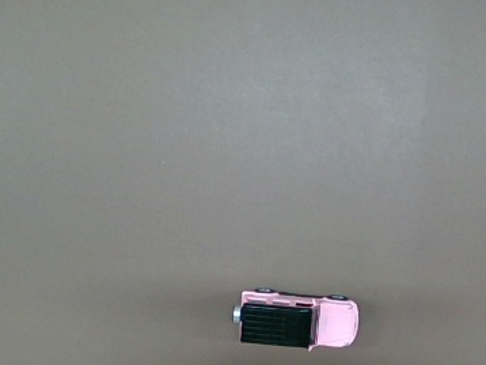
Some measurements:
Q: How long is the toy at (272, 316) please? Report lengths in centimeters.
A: Roughly 12.9 centimetres.
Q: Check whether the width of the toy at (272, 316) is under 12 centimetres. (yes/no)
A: Yes.
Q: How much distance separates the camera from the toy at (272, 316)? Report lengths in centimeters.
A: Roughly 52.9 centimetres.
